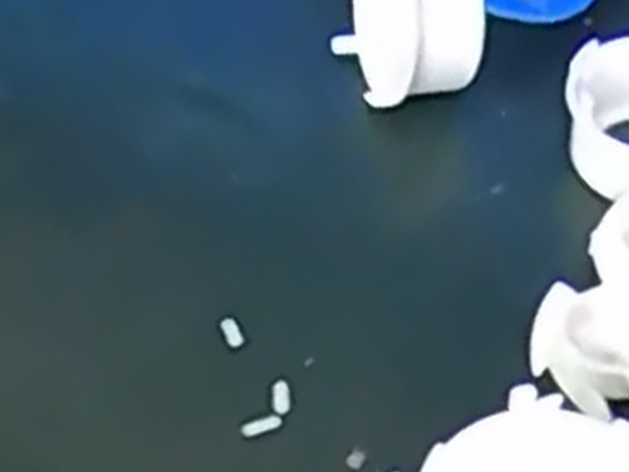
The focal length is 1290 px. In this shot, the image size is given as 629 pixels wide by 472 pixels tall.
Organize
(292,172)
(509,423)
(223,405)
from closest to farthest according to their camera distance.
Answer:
(509,423)
(223,405)
(292,172)

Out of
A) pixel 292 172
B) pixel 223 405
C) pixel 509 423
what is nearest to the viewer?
pixel 509 423

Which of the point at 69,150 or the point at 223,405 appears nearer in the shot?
the point at 223,405

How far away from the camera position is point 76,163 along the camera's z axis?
1.340 feet

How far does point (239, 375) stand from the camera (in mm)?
339

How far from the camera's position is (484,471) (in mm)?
282

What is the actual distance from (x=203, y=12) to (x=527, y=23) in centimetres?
11.6

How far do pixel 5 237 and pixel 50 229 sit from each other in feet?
0.043

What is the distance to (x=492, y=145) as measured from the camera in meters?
0.394

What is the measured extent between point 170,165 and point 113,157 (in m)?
0.021

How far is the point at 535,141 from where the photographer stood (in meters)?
0.392

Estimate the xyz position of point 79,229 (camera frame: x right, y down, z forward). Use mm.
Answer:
(-71, -2, 402)

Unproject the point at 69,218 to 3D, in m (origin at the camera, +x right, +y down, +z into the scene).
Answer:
(-0.075, -0.005, 0.403)

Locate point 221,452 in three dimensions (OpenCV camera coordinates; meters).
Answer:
(-0.022, 0.053, 0.321)

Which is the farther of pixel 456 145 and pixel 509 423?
pixel 456 145

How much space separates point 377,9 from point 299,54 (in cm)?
3.4

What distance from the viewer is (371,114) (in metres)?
0.404

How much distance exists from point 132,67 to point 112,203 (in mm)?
52

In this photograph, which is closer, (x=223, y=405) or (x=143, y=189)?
(x=223, y=405)

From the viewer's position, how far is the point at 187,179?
15.43 inches

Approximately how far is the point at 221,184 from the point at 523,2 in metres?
0.115

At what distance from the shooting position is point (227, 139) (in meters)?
0.401

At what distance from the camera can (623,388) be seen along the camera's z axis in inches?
12.58
